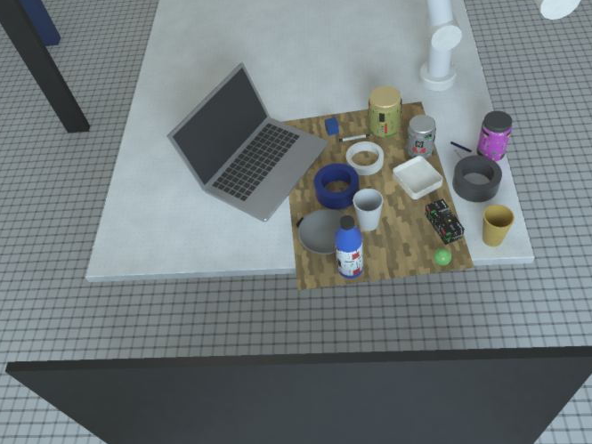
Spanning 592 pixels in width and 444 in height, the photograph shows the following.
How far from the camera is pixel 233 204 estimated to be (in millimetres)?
1485

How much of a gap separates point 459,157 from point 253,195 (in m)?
0.554

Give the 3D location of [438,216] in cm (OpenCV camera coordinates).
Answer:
(33.8, -1.3, 135.7)

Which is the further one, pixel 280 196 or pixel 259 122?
pixel 259 122

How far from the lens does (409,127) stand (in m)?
1.469

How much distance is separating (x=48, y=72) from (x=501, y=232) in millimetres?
2111

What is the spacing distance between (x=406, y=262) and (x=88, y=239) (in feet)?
5.197

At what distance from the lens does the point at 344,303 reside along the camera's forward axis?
83.75 inches

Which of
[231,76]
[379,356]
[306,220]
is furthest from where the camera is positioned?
[231,76]

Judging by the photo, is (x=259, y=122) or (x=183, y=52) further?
(x=183, y=52)

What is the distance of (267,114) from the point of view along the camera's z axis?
1645mm

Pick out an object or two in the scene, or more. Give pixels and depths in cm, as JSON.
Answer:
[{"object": "jar", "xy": [421, 136], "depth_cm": 144.5}, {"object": "ball", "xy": [441, 256], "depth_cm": 129.8}, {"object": "bowl", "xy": [320, 230], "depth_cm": 141.6}]

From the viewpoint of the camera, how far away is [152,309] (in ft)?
7.233

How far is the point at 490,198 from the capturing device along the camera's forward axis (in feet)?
4.654

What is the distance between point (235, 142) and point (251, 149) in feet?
0.161

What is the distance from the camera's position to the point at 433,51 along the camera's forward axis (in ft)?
5.170

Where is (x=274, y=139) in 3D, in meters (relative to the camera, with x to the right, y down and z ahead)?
(-0.060, -0.233, 1.602)

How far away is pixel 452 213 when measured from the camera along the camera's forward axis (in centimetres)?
135.7
